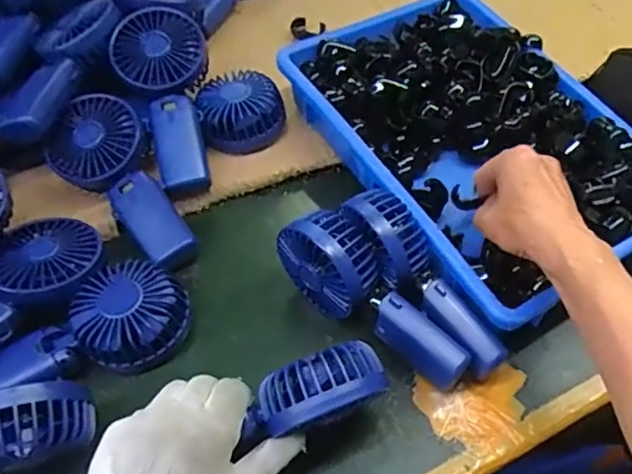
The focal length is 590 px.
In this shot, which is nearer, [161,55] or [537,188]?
[537,188]

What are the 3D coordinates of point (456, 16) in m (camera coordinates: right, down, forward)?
(0.158, -0.246, 0.649)

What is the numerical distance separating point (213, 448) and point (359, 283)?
0.163 meters

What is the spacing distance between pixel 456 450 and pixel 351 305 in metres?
0.136

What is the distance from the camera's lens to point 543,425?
432 mm

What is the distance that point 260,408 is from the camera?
40.3 centimetres

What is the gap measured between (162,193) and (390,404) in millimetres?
278

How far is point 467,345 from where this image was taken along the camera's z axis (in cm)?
43.1

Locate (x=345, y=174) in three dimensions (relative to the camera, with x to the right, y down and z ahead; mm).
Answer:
(32, -64, 614)

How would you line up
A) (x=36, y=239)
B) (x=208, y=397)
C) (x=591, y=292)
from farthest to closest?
(x=36, y=239), (x=208, y=397), (x=591, y=292)

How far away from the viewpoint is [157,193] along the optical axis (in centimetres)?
55.1

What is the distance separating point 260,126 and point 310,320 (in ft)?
0.646

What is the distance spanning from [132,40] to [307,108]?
6.83 inches

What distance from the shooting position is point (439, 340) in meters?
0.429

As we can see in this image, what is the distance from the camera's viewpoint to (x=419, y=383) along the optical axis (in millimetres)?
459

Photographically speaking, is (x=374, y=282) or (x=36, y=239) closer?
(x=374, y=282)

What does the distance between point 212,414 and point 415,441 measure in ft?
0.512

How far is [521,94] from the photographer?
0.554 meters

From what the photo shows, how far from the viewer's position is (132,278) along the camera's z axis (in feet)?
1.596

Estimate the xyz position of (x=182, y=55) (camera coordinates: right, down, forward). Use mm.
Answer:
(-126, -173, 594)

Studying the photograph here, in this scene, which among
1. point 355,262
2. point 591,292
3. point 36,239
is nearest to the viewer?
point 591,292

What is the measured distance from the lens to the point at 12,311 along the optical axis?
47.5 cm
